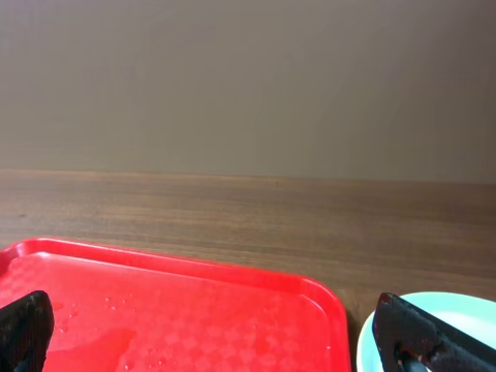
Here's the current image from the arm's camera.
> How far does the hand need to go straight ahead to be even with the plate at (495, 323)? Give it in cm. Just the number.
13.9
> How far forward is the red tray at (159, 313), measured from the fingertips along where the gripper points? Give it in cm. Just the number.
17.9
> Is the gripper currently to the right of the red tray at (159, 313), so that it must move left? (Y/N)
Y
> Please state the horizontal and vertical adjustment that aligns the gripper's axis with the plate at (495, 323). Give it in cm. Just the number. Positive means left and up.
[-24.0, -15.4]
